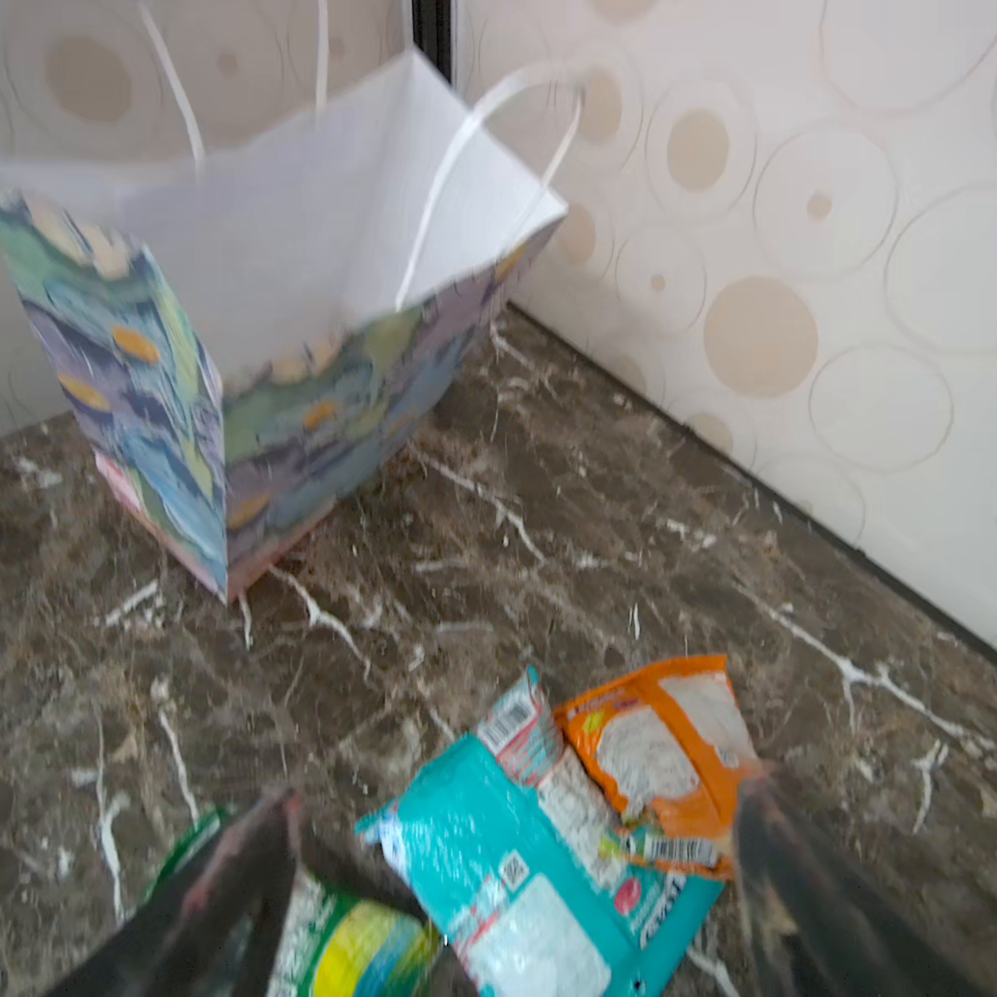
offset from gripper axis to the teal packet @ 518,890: Right: 0 centimetres; down: 21 centimetres.
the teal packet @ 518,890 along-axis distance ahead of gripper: 11 centimetres.
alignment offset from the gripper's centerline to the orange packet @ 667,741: Right: 9 centimetres; down: 17 centimetres.
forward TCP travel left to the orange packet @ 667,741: 16 centimetres.
